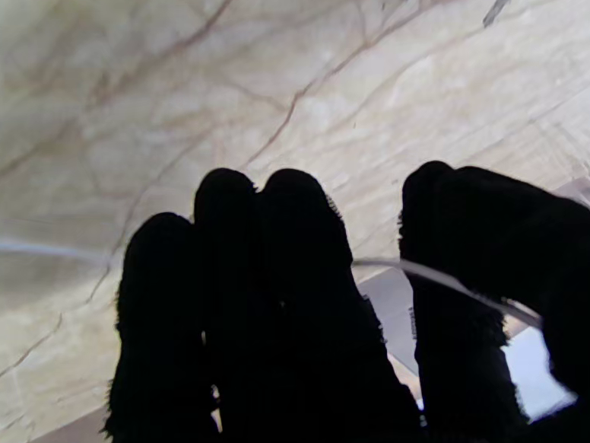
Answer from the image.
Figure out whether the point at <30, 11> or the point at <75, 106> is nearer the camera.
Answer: the point at <30, 11>
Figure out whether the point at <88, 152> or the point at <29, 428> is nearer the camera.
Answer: the point at <88, 152>
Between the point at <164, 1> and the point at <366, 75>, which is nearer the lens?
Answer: the point at <164, 1>
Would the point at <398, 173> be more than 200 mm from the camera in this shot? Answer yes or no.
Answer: yes
